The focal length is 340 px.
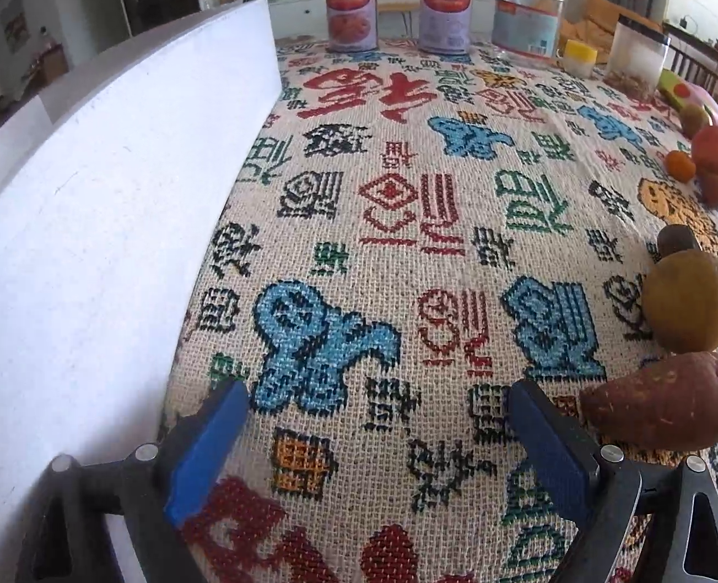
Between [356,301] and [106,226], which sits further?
[356,301]

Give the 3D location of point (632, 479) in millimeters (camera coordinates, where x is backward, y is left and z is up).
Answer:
(-50, -63, -44)

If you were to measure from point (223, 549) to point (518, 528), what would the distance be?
3.89 inches

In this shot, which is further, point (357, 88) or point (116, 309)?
point (357, 88)

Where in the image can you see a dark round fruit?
(676, 241)

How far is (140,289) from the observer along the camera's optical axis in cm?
10.7

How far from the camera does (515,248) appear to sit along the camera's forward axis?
0.488ft

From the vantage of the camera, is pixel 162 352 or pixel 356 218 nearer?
pixel 162 352

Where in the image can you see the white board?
(76, 254)

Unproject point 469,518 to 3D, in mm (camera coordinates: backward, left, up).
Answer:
(-87, -35, -73)

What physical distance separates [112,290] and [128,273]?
0.035ft

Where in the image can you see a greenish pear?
(689,303)

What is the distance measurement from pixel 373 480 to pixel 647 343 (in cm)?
13.3

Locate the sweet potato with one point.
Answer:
[665,399]

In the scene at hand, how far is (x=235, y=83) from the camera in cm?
17.5

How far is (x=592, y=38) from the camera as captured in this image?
46.51 inches

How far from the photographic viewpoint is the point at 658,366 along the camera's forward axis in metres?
0.082

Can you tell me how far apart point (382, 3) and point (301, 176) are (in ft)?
8.596

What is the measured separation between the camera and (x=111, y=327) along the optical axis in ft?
0.292

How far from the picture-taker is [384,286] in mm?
141

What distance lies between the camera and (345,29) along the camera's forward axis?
319 millimetres
